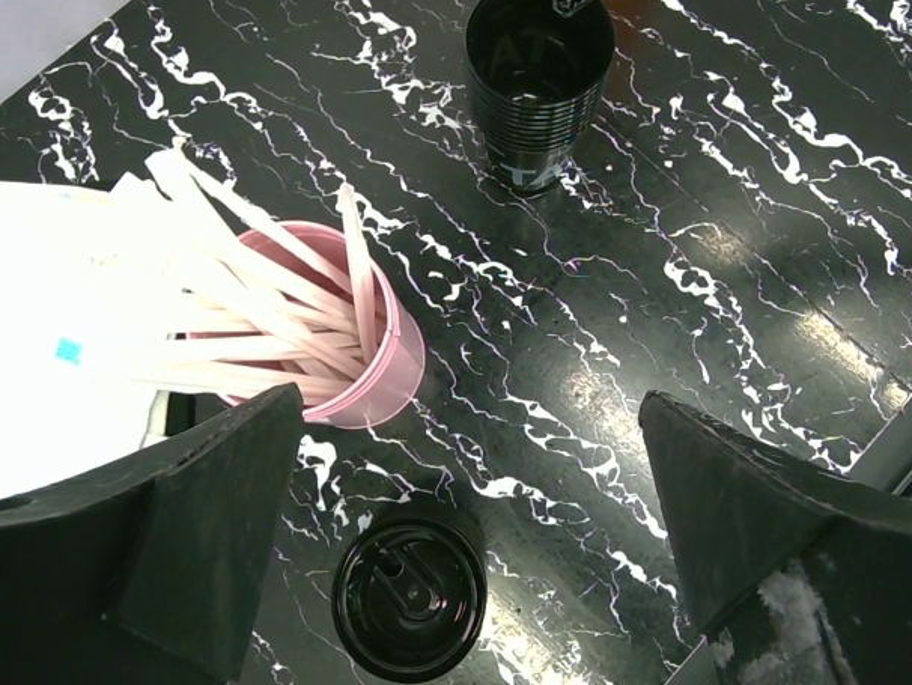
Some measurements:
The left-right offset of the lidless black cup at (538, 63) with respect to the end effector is 4 cm to the right.
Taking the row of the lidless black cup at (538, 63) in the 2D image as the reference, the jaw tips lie below it.
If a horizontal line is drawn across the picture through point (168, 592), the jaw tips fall above it.
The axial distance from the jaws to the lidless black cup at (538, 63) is 32 cm.
